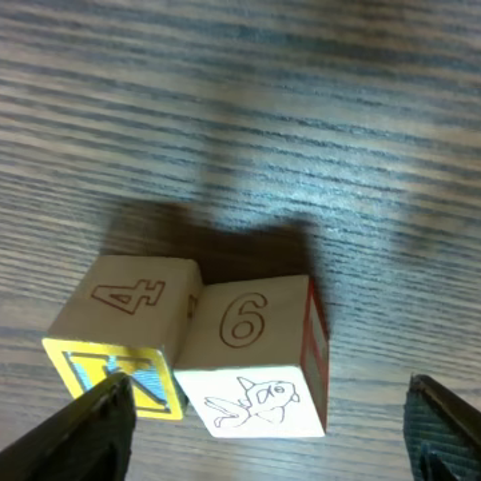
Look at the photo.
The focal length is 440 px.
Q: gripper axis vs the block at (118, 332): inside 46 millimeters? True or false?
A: true
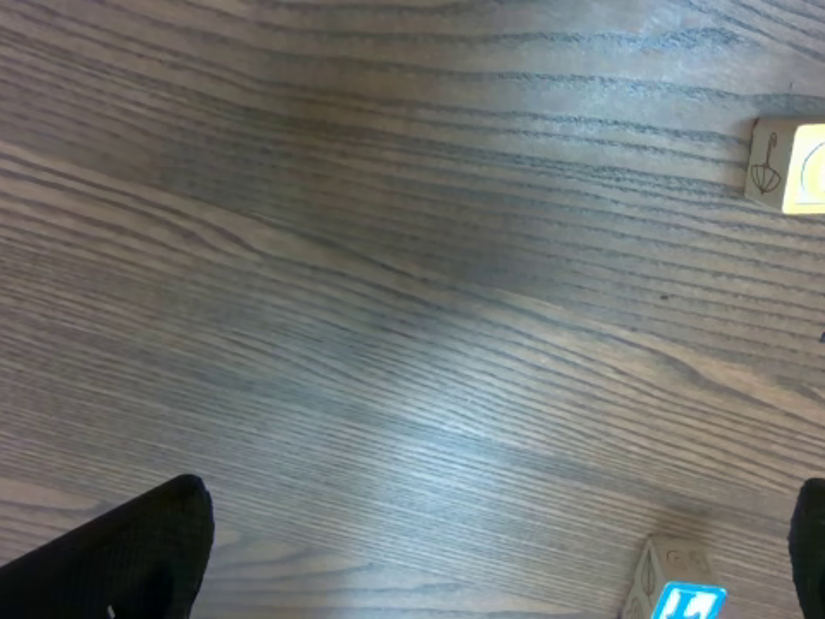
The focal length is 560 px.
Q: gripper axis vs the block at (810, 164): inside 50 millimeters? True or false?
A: false
